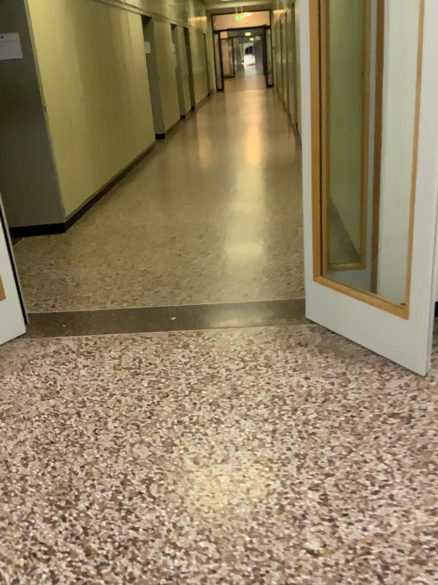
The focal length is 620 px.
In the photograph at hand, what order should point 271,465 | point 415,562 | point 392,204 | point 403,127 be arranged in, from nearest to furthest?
point 415,562 < point 271,465 < point 403,127 < point 392,204

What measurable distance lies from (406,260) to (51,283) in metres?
2.77

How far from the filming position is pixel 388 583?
181cm

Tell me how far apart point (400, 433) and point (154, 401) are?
3.71ft

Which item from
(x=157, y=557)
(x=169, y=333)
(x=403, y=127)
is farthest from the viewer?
(x=169, y=333)

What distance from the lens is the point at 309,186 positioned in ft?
11.3

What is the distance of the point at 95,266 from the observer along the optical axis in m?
4.93

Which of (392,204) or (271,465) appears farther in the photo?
(392,204)

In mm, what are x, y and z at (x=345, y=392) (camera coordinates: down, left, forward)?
(465, -588, 2874)

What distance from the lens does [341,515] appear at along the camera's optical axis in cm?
210

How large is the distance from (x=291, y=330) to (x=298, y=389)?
69 centimetres

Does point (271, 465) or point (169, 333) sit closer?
point (271, 465)

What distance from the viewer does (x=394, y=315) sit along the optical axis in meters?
3.01

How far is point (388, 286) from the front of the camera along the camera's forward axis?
135 inches

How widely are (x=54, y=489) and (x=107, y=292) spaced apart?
7.03 ft

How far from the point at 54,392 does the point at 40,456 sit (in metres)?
0.55

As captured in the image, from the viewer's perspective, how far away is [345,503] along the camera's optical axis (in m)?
2.16

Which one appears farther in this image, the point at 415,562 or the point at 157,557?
the point at 157,557

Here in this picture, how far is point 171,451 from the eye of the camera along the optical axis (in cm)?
255

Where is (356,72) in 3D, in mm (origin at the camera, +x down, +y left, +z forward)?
(-1162, -728, 3306)

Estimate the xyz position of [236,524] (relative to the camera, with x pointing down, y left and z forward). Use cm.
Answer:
(80, -6, 211)

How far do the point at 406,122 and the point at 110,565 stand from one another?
2431 mm

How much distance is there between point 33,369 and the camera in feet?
11.0
